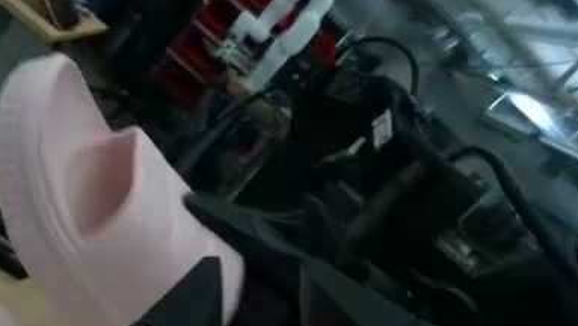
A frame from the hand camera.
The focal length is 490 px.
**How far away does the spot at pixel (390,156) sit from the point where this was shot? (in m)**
Close to 0.261 m.

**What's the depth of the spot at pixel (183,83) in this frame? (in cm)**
Roughly 376.2 cm.

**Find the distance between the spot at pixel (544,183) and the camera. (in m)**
I'd say 4.746 m.

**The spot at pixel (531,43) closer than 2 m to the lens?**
No

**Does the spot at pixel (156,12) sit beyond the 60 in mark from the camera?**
Yes

